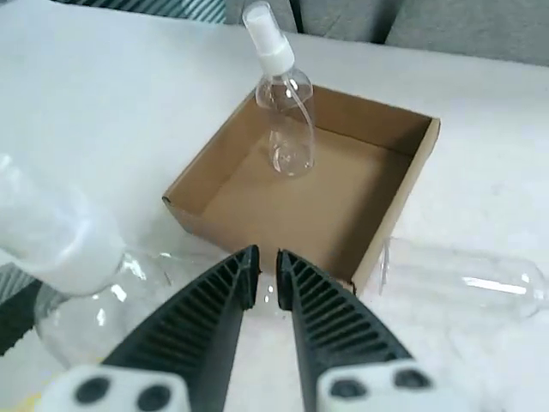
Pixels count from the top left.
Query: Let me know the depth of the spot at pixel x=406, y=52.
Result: The depth is 43.7 cm.
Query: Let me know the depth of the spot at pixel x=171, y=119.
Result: The depth is 40.8 cm.
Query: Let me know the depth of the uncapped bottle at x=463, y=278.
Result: The depth is 28.3 cm.
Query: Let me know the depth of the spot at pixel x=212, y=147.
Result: The depth is 32.5 cm.
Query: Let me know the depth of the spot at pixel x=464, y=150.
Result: The depth is 35.0 cm.
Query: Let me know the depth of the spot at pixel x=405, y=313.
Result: The depth is 27.3 cm.
